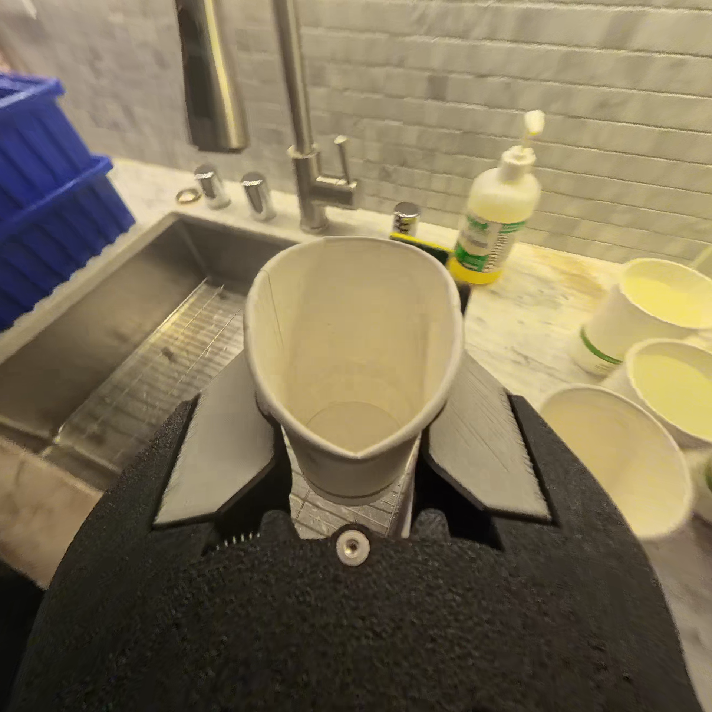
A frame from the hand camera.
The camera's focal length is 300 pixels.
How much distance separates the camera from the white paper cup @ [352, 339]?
6.3 in
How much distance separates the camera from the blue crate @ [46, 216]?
16.6 in
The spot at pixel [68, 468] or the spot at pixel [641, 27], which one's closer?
The spot at pixel [641, 27]
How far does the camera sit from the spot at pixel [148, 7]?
16.8 in
